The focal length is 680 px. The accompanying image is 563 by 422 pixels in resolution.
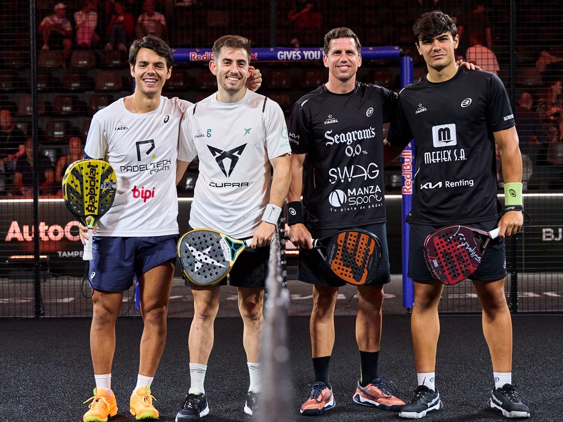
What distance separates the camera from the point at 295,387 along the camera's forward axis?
352cm

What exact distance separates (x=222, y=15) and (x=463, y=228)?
6798mm

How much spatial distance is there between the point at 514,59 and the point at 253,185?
3.44 meters

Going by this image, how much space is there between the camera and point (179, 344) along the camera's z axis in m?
4.65

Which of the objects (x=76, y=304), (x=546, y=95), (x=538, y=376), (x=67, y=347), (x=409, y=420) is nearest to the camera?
(x=409, y=420)

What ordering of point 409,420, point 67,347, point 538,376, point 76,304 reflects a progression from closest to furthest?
point 409,420 < point 538,376 < point 67,347 < point 76,304

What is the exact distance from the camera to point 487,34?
8.34 metres

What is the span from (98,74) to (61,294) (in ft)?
11.1

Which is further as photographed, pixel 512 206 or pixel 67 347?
pixel 67 347

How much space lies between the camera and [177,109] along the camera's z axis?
10.8 ft

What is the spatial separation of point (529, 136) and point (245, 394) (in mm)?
5877

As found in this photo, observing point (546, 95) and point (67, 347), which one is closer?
point (67, 347)

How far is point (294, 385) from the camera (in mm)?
3564

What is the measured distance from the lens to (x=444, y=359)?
4.10 m

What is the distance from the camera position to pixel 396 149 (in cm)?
339

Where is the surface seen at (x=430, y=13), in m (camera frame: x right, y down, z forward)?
(0.67, -0.89, 3.11)

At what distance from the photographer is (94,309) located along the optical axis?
3.17 meters

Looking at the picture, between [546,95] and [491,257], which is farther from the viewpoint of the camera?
[546,95]

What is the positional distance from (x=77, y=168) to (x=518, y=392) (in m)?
2.36

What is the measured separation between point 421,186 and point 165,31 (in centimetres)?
601

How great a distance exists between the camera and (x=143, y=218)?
3.14 m

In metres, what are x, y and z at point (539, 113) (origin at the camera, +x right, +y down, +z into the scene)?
(3.22, -1.21, 8.57)

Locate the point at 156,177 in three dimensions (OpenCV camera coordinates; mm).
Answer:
(-581, -156, 3180)
